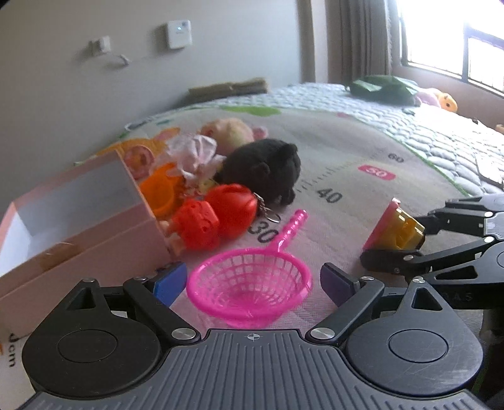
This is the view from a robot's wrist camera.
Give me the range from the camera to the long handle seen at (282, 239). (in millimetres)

216

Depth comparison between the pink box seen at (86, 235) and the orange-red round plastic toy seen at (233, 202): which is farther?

orange-red round plastic toy

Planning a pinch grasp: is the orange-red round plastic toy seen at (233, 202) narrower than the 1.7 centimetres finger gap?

no

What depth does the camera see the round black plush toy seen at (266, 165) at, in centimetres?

22.3

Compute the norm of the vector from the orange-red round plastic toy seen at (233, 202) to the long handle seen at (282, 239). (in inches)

2.2

